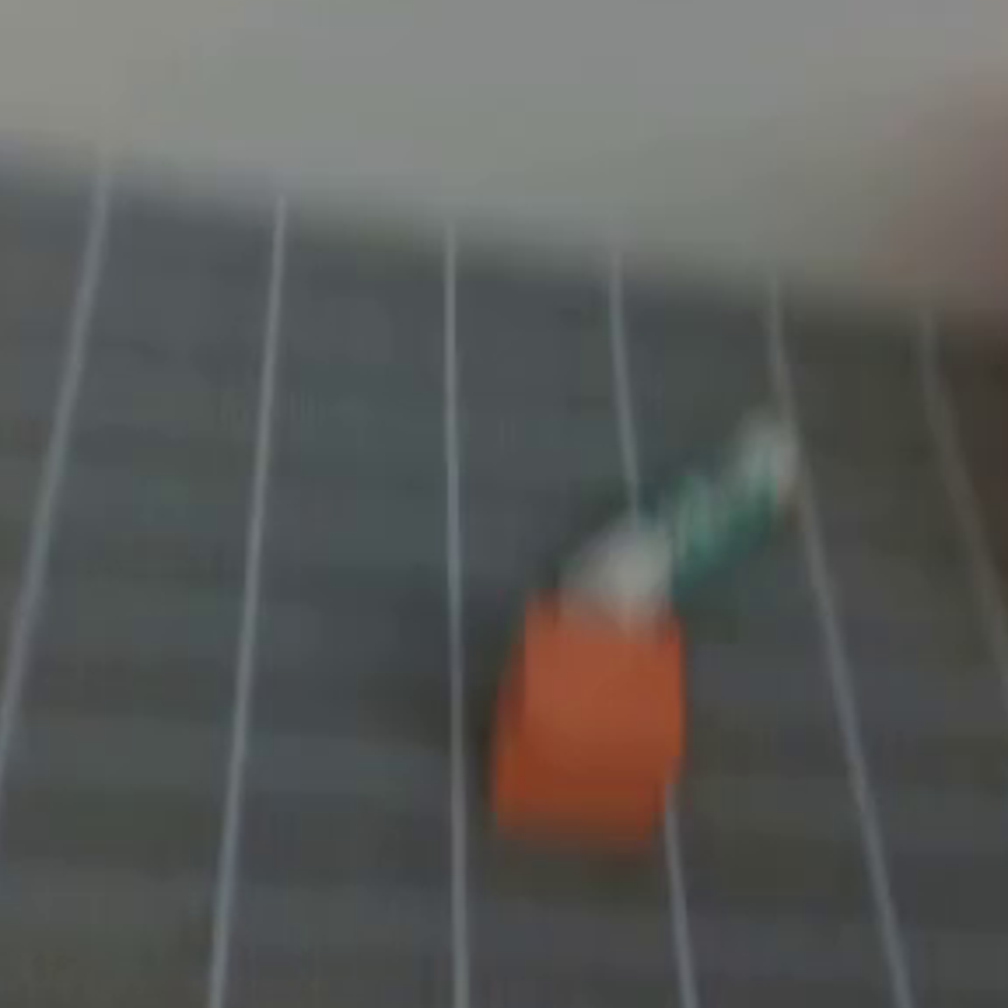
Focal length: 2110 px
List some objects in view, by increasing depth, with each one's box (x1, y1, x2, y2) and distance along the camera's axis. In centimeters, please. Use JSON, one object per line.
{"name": "orange box", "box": [490, 602, 682, 844], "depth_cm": 45.6}
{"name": "teal and white tube", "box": [564, 413, 802, 623], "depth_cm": 52.0}

